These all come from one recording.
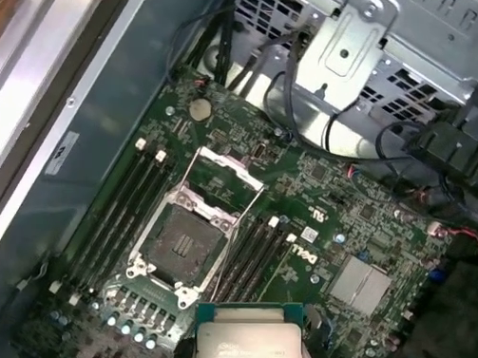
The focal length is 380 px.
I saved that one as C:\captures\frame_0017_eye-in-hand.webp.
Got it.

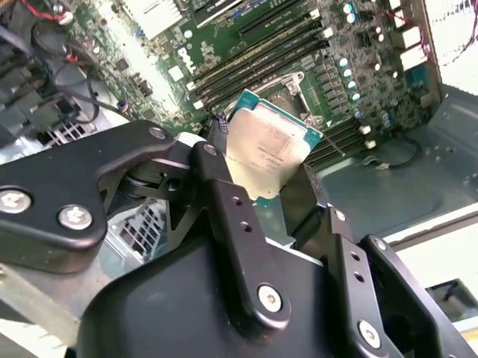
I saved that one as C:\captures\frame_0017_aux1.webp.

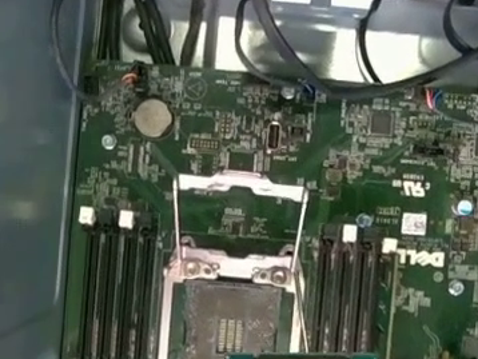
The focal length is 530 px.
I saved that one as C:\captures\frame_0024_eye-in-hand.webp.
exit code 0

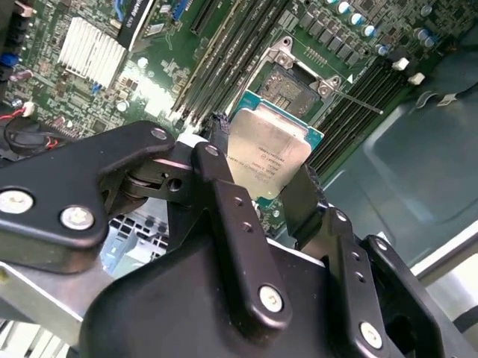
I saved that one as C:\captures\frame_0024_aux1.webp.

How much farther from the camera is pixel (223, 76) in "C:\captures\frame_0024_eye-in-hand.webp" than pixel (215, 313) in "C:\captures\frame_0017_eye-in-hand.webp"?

14.2 cm

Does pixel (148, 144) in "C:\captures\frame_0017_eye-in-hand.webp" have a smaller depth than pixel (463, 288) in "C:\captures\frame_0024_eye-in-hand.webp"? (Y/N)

N

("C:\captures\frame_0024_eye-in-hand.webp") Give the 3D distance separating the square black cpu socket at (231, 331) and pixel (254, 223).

6.0 cm

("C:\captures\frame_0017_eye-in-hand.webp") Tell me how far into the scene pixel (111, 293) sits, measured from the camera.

33.7 cm

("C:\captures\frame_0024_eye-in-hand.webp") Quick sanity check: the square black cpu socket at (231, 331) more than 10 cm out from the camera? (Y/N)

Y

